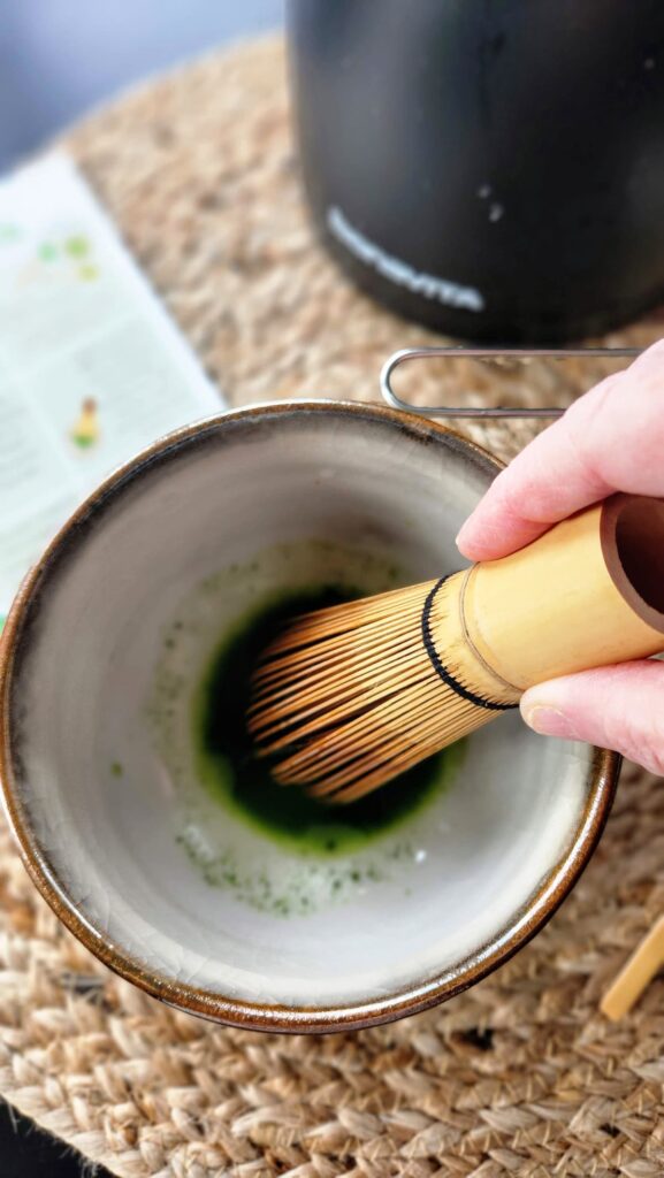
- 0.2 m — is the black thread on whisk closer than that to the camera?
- No
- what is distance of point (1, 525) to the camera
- Approximately 0.439 m
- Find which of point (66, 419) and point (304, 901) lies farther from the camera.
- Point (66, 419)
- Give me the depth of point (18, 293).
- Approximately 0.461 m
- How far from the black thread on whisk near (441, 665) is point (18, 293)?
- Approximately 0.199 m
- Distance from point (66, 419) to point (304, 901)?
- Approximately 0.159 m
